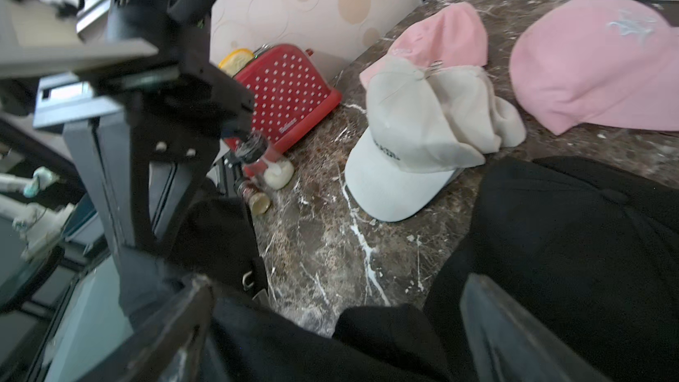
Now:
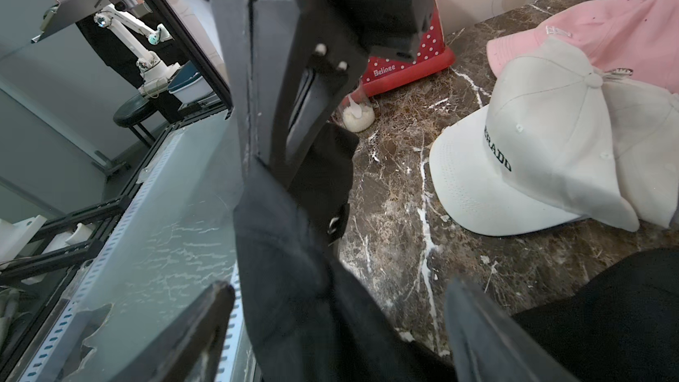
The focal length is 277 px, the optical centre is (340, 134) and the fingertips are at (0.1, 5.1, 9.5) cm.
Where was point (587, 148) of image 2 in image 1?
[429, 119]
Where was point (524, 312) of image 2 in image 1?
[447, 261]
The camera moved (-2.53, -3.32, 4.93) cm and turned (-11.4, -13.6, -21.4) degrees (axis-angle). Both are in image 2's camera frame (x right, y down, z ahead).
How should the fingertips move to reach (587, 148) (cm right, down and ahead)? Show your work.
Same point in image 1: (429, 119)
Lens distortion: small
Corrected for the turn = (429, 119) rotated by (11.4, 13.6, 21.4) degrees = (521, 111)
Shift in x = 521 - 587 = -66 px
Pixels from centre = 521 - 340 = 181 px
Depth = (focal length * move right - pixels from centre * move ahead) / shift = (277 * (-2.53) - 181 * 4.93) / (-66) = (-700.81 - 892.33) / (-66) = -1593.14 / (-66) = 24.1 cm
Right of the camera = (x - centre x) * depth / focal length = (587 - 340) * 24.1 / 277 = 21.5 cm
Down from the camera = (y - centre y) * depth / focal length = (148 - 134) * 24.1 / 277 = 1.2 cm
From the fingertips = (right, down, depth) - fingertips = (21.5, 1.2, 24.1) - (0.1, 5.1, 9.5) = (21.4, -3.9, 14.6) cm
Between the fingers? no
